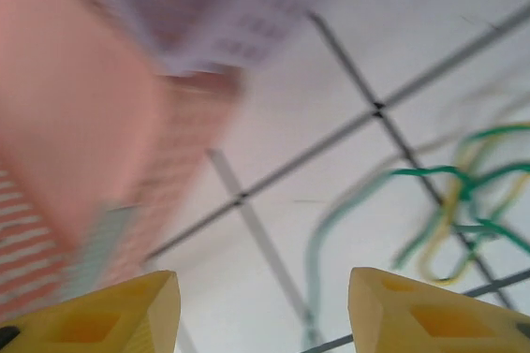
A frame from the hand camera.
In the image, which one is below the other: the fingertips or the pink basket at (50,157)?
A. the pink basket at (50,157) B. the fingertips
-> B
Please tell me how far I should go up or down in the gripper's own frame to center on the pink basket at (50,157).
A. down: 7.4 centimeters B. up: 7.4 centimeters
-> A
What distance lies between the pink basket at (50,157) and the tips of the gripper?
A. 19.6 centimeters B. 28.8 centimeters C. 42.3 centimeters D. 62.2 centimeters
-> B
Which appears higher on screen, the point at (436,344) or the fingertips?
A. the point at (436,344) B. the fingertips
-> B
